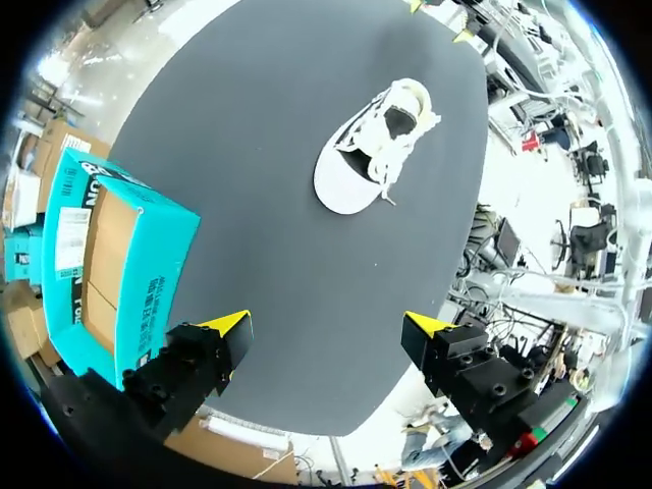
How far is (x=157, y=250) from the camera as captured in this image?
0.177 meters

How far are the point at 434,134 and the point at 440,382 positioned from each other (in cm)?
39.6

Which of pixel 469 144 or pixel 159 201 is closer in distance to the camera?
pixel 159 201

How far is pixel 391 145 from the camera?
0.227 meters

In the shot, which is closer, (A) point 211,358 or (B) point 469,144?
(A) point 211,358

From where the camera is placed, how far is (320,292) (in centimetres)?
30.4

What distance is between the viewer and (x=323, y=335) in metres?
0.308

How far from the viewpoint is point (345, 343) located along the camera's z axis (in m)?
0.316

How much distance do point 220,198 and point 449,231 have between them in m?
0.377

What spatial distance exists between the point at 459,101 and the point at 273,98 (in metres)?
0.398

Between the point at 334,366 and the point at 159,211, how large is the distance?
0.333m

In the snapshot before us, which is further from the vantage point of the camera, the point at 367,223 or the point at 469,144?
the point at 469,144

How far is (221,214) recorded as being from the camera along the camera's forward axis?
27.5 centimetres

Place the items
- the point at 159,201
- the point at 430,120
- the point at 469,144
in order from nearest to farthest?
the point at 159,201 < the point at 430,120 < the point at 469,144

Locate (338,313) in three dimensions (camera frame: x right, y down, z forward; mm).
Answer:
(16, 111, 311)

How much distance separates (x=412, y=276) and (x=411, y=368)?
4.312 ft

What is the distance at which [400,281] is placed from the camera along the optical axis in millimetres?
326

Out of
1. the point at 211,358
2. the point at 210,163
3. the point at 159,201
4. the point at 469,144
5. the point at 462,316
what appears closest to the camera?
the point at 211,358

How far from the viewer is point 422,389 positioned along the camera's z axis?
4.231 feet

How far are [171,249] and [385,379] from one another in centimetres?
41.1

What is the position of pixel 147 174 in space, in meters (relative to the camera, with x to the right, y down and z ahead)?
(-0.294, -0.105, 0.247)

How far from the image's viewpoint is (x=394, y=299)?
32.6 cm

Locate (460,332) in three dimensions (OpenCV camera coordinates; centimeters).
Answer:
(5.5, 3.8, 7.0)
